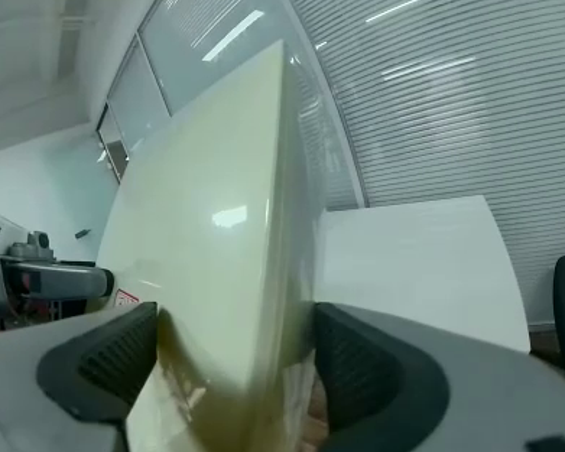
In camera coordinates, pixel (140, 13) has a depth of 88.4 cm.
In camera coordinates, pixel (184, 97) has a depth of 112.9 cm.
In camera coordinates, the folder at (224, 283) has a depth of 7.5 cm.
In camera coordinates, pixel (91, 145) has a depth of 216.5 cm.
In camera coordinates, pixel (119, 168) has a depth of 243.8 cm.
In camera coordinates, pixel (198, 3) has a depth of 74.2 cm.
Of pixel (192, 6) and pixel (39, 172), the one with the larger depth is pixel (39, 172).
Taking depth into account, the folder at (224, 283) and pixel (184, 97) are 146.1 cm apart.
